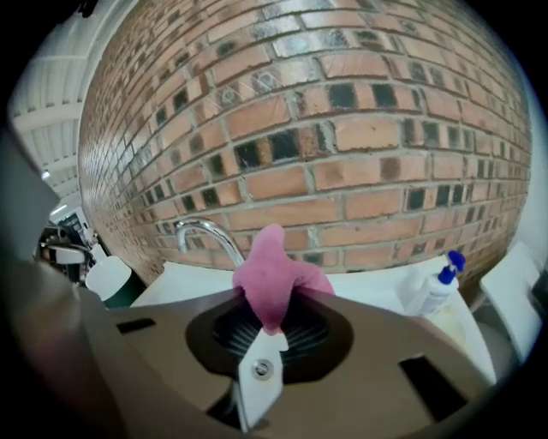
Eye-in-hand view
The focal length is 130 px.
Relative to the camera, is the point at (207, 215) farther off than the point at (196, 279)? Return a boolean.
False

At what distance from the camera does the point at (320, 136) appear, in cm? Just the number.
17.6

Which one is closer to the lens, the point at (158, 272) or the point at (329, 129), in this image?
point at (329, 129)

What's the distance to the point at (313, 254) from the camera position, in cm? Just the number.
27.4

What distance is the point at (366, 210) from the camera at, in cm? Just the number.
20.5

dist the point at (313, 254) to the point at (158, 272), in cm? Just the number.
93.2

